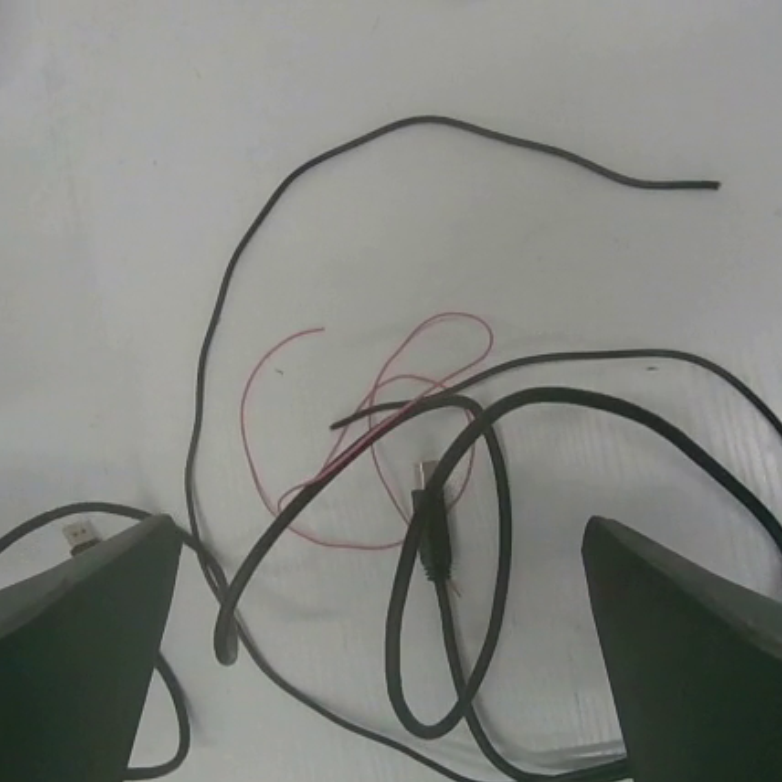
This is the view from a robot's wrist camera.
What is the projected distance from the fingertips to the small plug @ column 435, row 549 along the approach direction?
8.6 cm.
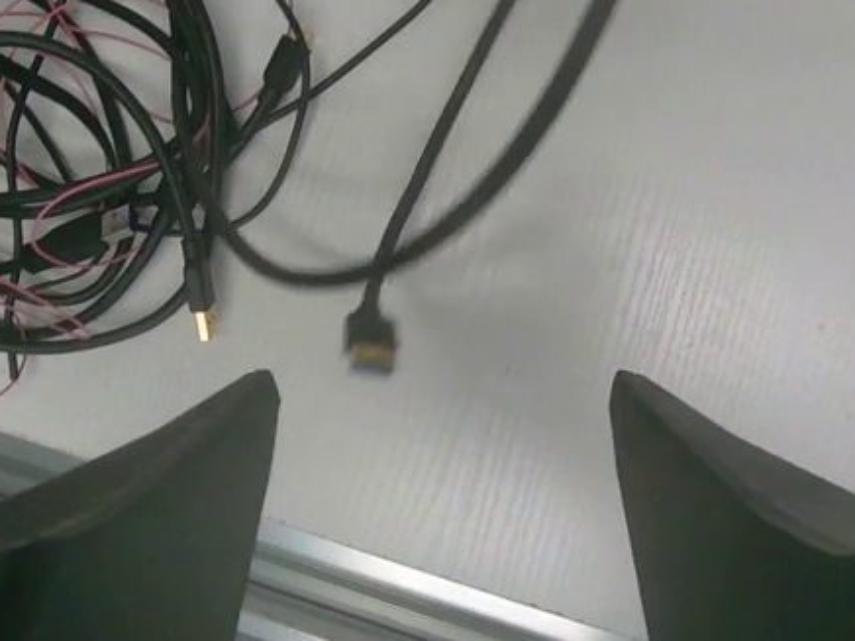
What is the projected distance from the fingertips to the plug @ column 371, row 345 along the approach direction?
9.9 cm.
